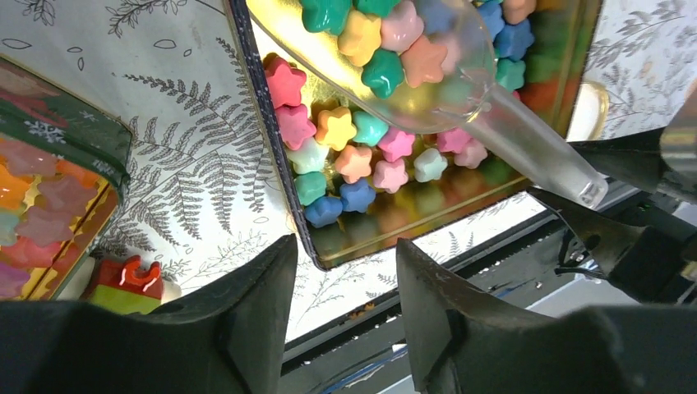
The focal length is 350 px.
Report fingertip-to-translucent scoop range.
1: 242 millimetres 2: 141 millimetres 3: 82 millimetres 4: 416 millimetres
3: 82 millimetres
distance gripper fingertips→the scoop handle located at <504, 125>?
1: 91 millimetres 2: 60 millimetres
1: 91 millimetres
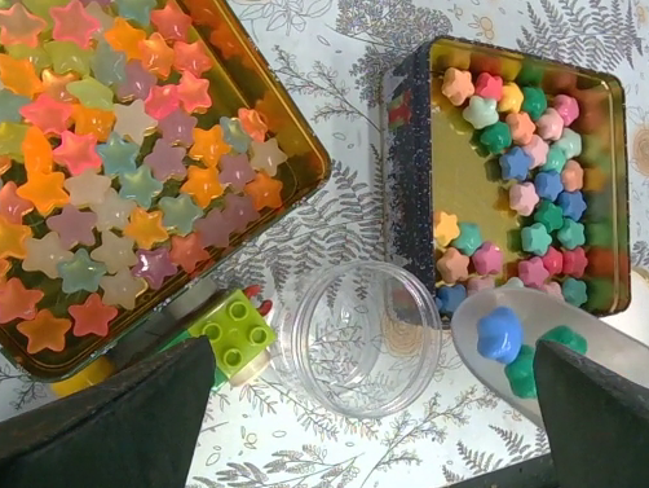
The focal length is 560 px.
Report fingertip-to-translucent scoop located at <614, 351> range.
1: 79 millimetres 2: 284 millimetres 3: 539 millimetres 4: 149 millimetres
4: 149 millimetres
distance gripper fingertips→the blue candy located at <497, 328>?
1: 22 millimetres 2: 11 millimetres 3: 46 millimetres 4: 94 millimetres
4: 94 millimetres
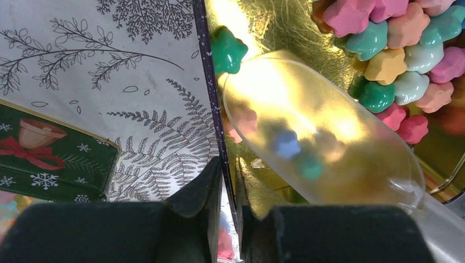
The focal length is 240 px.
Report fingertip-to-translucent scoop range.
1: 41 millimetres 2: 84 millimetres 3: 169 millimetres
2: 84 millimetres
